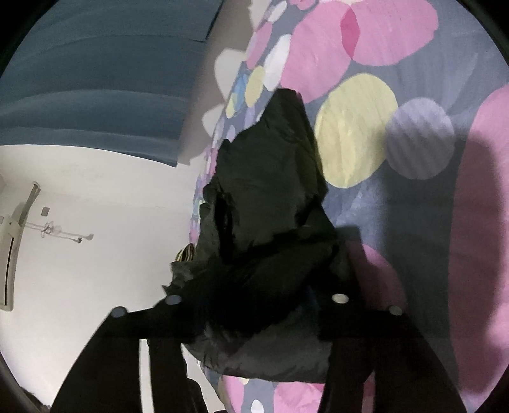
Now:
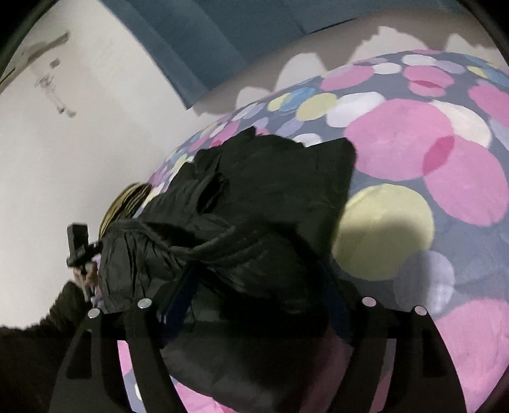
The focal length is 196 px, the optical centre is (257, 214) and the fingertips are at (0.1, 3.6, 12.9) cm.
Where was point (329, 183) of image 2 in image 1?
[282, 130]
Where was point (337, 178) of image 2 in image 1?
[287, 122]
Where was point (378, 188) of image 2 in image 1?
[327, 101]
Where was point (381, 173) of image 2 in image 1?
[323, 88]
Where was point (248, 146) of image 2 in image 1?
[228, 155]
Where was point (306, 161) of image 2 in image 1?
[262, 130]
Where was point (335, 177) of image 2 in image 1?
[284, 122]
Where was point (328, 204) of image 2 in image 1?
[292, 146]
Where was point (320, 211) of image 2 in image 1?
[290, 157]
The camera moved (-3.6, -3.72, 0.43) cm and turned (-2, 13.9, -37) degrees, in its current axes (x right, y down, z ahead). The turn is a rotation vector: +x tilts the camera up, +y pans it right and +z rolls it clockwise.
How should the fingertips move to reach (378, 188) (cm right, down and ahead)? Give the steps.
In image 1: (327, 101)
Lens distortion: large, but it has little effect on this depth
Without the rotation = (327, 101) rotated by (2, -13.9, 37) degrees = (331, 149)
Parallax in x = 331 - 378 = -47 px
Pixels from centre = 331 - 257 = 74 px
Depth = (focal length * move right - pixels from centre * move ahead) / parallax = (196 * (-3.6) - 74 * 0.43) / (-47) = (-705.6 - 31.82) / (-47) = -737.42 / (-47) = 15.7 cm
Right of the camera: about 11.3 cm
Down from the camera: about -2.5 cm
Offset = (right, down, depth) - fingertips = (11.3, -2.5, 15.7) - (0.1, 3.6, 12.9) = (11.2, -6.1, 2.8) cm
Would closing now pinch that exact spot? no
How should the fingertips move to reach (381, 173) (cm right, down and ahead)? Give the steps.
In image 1: (323, 88)
Lens distortion: large, but it has little effect on this depth
Without the rotation = (323, 88) rotated by (2, -13.9, 37) degrees = (336, 137)
Parallax in x = 336 - 381 = -45 px
Pixels from centre = 336 - 257 = 79 px
Depth = (focal length * move right - pixels from centre * move ahead) / parallax = (196 * (-3.6) - 79 * 0.43) / (-45) = (-705.6 - 33.97) / (-45) = -739.57 / (-45) = 16.4 cm
Right of the camera: about 12.5 cm
Down from the camera: about -4.2 cm
Offset = (right, down, depth) - fingertips = (12.5, -4.2, 16.4) - (0.1, 3.6, 12.9) = (12.4, -7.8, 3.5) cm
Would closing now pinch that exact spot? no
